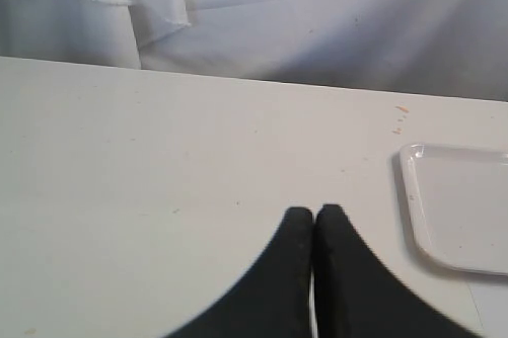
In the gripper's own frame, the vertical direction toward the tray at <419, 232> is down.
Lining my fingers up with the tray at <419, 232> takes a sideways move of 3.7 inches to the right.
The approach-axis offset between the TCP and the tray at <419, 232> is 10.9 inches.
